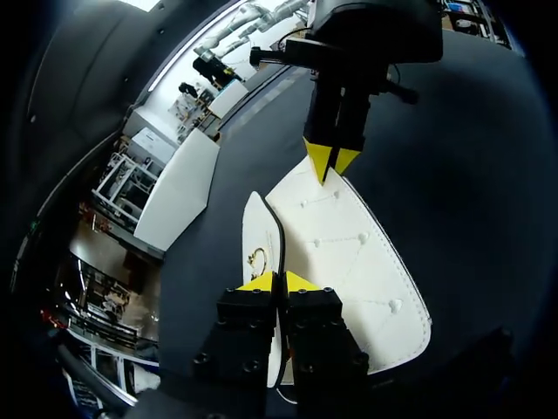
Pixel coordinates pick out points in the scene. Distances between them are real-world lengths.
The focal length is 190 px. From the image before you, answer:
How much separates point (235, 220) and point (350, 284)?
0.283m

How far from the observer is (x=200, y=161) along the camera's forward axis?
587mm

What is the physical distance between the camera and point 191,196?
463mm

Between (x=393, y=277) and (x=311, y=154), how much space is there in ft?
0.383

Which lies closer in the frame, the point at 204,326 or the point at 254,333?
the point at 254,333

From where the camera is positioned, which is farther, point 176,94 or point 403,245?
point 176,94

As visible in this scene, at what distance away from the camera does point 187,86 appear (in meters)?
3.458

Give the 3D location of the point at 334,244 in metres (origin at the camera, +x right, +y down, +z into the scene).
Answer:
(0.039, 0.026, 0.124)

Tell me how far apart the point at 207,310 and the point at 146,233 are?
16.32 inches

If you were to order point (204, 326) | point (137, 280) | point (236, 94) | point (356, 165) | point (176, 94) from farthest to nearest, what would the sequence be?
1. point (176, 94)
2. point (137, 280)
3. point (236, 94)
4. point (204, 326)
5. point (356, 165)

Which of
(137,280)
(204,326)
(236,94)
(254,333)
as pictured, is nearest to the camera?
(254,333)

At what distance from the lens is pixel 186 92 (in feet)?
11.748

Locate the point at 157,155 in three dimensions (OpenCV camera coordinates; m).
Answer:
(-2.947, -1.271, 3.657)

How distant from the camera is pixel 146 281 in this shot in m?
2.826

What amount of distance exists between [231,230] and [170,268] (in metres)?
0.321

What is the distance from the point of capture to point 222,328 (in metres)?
0.066

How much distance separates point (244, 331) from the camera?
65 mm

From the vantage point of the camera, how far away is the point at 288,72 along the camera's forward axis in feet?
3.029

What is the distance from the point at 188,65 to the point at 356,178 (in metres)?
5.266

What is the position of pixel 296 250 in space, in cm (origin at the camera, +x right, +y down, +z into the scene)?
(1.4, 3.4, 14.9)

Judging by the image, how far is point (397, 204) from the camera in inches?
6.39

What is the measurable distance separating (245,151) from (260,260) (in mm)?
426

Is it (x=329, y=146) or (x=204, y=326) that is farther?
(x=204, y=326)
